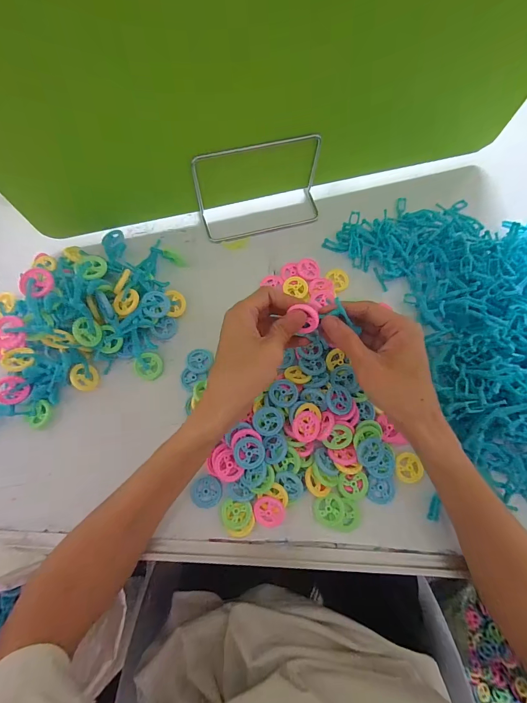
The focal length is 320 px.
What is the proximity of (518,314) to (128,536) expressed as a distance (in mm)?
431

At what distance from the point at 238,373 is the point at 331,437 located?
0.13 m

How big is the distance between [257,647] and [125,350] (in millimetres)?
337

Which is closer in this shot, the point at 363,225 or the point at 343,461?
the point at 343,461

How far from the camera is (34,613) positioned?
237 mm

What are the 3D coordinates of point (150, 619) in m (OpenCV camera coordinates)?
(-0.165, 0.391, 0.462)

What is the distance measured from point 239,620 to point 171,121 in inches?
24.12

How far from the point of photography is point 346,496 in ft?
1.02

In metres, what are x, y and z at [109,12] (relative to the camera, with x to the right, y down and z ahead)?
(-0.172, -0.379, 0.355)

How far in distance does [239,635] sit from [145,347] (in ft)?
1.03

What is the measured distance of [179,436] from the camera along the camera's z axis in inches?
9.81

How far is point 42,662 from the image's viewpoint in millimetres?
213

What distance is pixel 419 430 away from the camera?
9.83 inches

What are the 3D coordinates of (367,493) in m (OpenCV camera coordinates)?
(0.104, 0.142, 0.316)

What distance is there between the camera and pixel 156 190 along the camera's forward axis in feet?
1.46

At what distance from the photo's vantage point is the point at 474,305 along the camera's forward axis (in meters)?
0.35

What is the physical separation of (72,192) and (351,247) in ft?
1.11

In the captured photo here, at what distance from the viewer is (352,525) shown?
1.005 ft

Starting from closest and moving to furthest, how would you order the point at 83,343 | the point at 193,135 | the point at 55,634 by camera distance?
the point at 55,634
the point at 83,343
the point at 193,135

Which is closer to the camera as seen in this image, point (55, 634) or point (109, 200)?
point (55, 634)

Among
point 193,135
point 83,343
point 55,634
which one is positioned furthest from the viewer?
point 193,135

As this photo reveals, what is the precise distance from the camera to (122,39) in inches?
14.53
